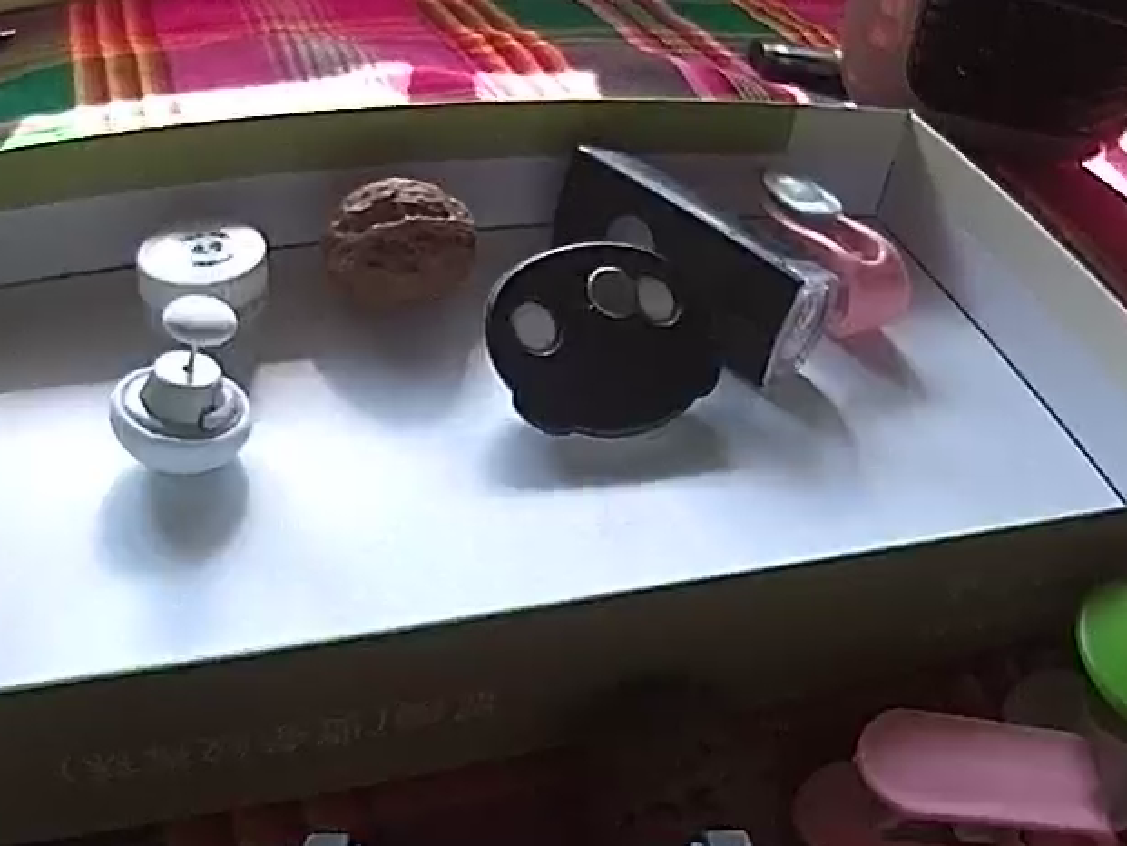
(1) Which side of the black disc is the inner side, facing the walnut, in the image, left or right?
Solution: left
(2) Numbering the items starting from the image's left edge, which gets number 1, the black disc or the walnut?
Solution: the walnut
